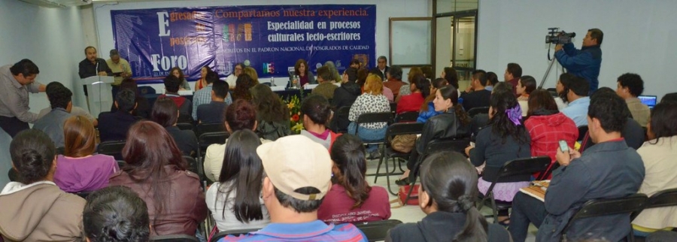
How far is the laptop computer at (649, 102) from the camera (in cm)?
537.5
